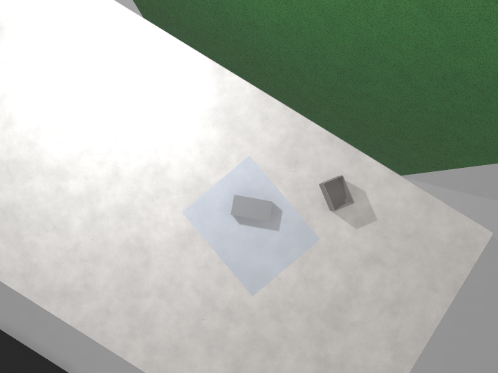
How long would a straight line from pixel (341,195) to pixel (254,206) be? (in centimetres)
approximately 22.7 cm
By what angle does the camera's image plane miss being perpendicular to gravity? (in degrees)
approximately 1°
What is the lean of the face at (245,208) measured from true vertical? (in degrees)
approximately 90°
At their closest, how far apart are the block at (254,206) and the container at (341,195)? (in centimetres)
approximately 12.9 cm
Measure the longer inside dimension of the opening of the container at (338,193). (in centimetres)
approximately 7.1 cm
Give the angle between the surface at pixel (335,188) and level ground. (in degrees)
approximately 0°
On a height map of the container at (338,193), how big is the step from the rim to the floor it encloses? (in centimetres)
approximately 4.9 cm
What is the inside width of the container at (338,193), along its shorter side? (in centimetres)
approximately 5.0 cm
